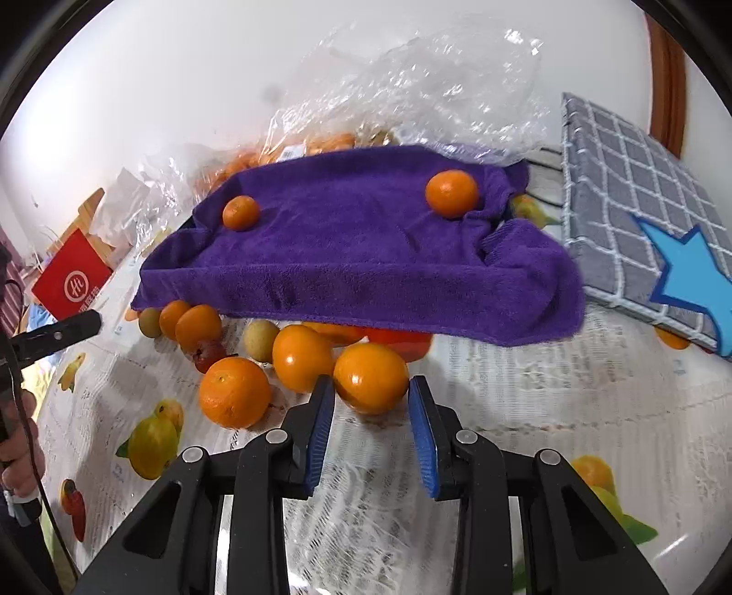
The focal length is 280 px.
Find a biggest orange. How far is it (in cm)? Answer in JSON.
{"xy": [301, 354], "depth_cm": 13.1}
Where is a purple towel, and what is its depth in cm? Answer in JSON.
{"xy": [347, 242], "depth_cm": 21.6}
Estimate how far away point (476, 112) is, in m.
0.238
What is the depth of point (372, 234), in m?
0.217
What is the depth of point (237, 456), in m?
0.072
